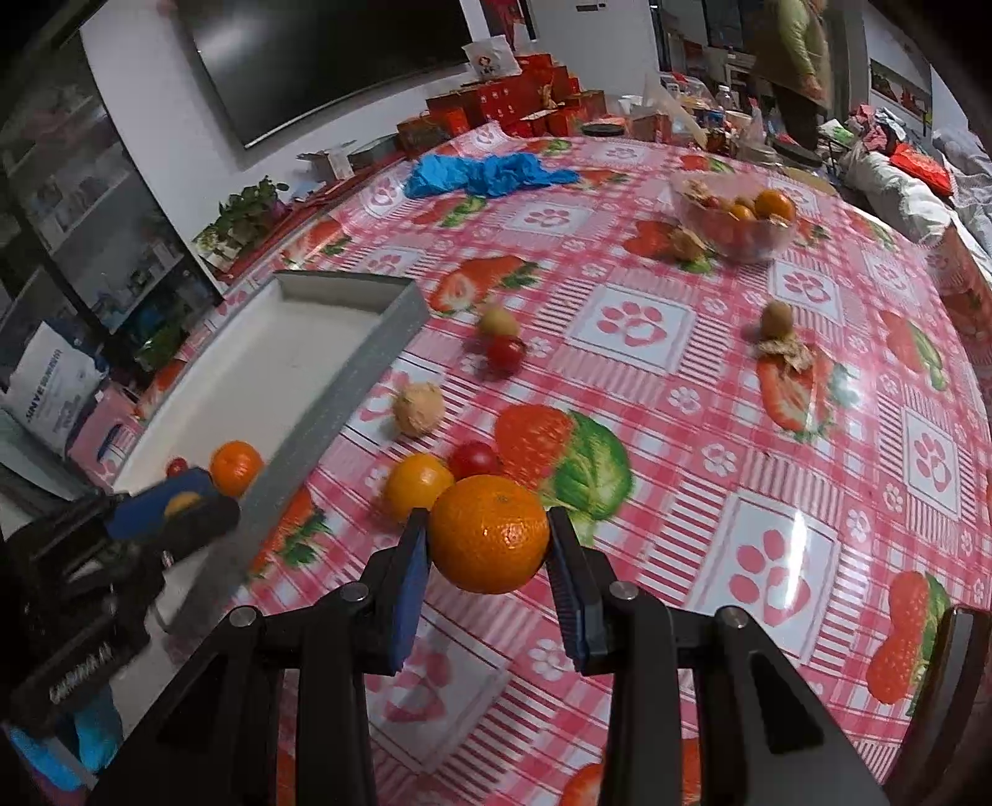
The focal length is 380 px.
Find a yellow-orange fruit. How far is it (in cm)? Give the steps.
Position in the image: (417, 485)
Endpoints: (386, 514), (441, 459)
Apparent span = √((441 - 386)² + (514 - 459)²) = 78 px
True span ≈ 3.8 cm
Distance = focal length × true span / apparent span = 380 × 3.8 / 78 = 18.5 cm
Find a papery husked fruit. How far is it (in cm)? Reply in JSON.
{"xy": [420, 408], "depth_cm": 20.4}
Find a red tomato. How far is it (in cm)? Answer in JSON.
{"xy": [506, 354], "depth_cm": 22.0}
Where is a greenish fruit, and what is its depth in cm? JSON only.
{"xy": [498, 321], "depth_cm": 23.0}
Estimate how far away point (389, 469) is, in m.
0.212
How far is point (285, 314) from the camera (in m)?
0.341
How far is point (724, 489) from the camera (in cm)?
16.0
